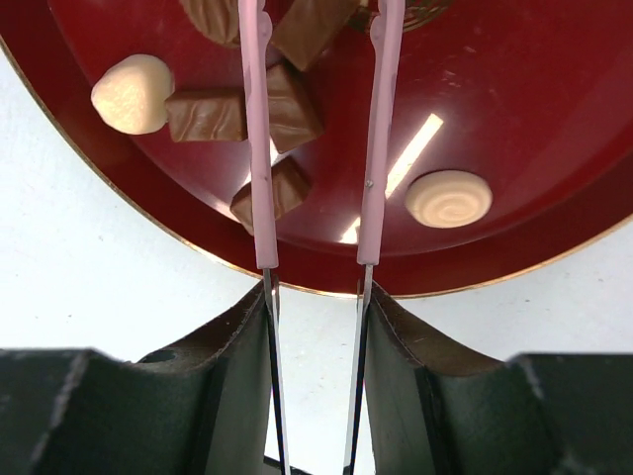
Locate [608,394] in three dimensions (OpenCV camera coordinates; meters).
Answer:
(0.024, 0.013, 0.032)

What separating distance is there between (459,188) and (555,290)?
9.4cm

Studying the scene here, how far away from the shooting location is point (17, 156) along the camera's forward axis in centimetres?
19.5

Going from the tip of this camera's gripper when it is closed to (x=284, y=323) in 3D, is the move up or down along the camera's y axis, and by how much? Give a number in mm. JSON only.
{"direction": "down", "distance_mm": 34}

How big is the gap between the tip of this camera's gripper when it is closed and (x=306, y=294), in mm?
78

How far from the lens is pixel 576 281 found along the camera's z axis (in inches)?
8.29

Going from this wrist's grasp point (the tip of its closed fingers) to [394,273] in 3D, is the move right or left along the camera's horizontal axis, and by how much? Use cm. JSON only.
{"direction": "right", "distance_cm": 3.8}

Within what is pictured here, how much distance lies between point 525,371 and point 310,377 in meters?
0.239

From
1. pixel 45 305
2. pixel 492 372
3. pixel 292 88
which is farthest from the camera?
pixel 45 305

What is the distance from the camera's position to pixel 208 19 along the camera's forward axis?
0.145 metres

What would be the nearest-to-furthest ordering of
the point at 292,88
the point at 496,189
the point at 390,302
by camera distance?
the point at 390,302 → the point at 292,88 → the point at 496,189

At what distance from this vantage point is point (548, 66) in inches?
6.28

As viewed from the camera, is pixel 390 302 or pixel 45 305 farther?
pixel 45 305

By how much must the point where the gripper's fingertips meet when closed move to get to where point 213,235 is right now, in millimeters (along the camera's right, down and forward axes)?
(-52, -19, 40)

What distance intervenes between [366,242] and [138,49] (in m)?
0.129

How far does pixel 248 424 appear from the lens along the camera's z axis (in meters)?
0.090

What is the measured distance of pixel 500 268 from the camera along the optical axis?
0.598ft

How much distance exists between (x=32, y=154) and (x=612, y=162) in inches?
11.04

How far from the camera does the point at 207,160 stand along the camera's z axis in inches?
7.35

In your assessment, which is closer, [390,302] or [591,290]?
[390,302]

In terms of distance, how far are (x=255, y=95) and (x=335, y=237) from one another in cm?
9.7

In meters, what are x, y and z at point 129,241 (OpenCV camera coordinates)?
(-0.107, 0.001, 0.215)

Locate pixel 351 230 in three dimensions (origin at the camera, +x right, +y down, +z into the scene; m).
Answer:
(0.016, -0.005, 0.200)

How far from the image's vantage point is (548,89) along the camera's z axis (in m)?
0.164

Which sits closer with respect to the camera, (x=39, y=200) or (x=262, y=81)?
(x=262, y=81)

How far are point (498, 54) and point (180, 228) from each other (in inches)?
6.24

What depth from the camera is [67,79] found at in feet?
0.532
